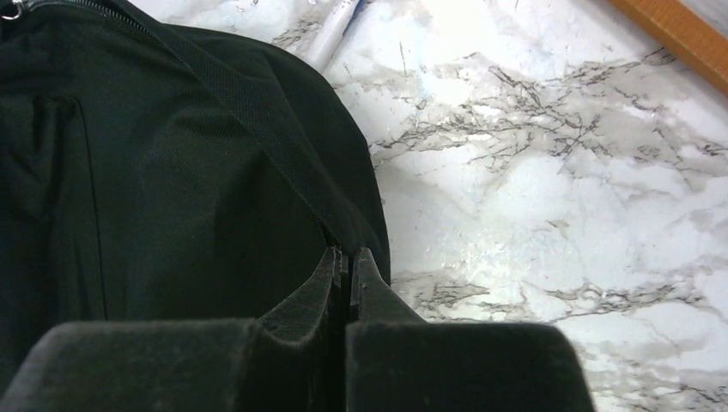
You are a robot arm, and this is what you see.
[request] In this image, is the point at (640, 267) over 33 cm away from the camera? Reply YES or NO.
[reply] NO
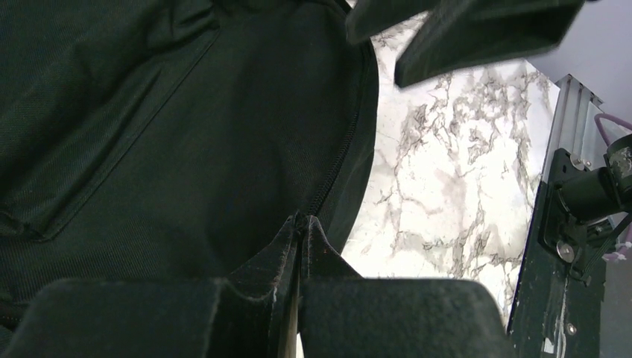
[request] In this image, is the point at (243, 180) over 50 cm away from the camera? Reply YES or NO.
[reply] NO
